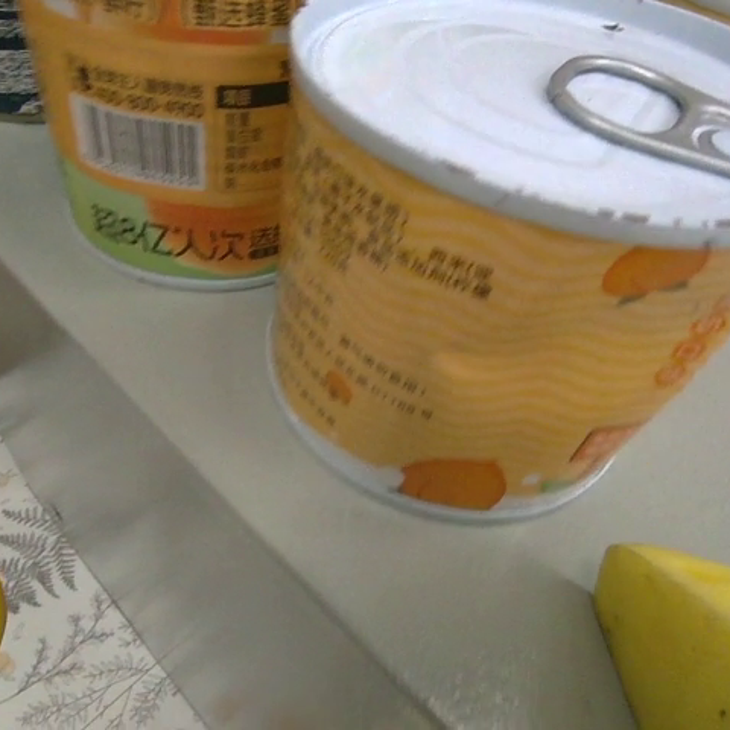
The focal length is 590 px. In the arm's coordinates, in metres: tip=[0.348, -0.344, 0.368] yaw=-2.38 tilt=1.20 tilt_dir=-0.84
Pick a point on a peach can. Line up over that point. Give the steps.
Peach can: pixel (168, 130)
Where the gripper would land: (296, 590)
Offset right in the picture ≈ -0.026 m
Offset up in the picture ≈ 0.066 m
Picture right, in the arm's axes = (cos(yaw), sin(yaw)) = (cos(-2.38), sin(-2.38)) = (-0.724, -0.690)
Picture up, in the arm's axes = (-sin(yaw), cos(yaw)) = (0.690, -0.724)
Move = offset right · picture right + offset up · picture up = -0.026 · (-0.724, -0.690) + 0.066 · (0.690, -0.724) = (0.064, -0.030) m
Goal = tip + move = (0.348, -0.344) + (0.064, -0.030) = (0.412, -0.374) m
Length of the move = √(0.064² + (-0.030)²) = 0.071 m
Lined up to begin with (within 0.02 m)? 0.071 ≥ 0.02, so no
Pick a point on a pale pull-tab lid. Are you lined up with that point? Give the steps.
Pale pull-tab lid: pixel (704, 117)
Where the gripper would land: (296, 590)
Offset right in the picture ≈ 0.048 m
Offset up in the picture ≈ 0.034 m
Picture right, in the arm's axes = (cos(yaw), sin(yaw)) = (cos(-2.38), sin(-2.38)) = (-0.724, -0.690)
Picture up, in the arm's axes = (-sin(yaw), cos(yaw)) = (0.690, -0.724)
Move = offset right · picture right + offset up · picture up = 0.048 · (-0.724, -0.690) + 0.034 · (0.690, -0.724) = (-0.011, -0.058) m
Goal = tip + move = (0.348, -0.344) + (-0.011, -0.058) = (0.337, -0.402) m
Length of the move = √((-0.011)² + (-0.058)²) = 0.059 m
Lined up (within 0.02 m)? 0.059 ≥ 0.02, so no
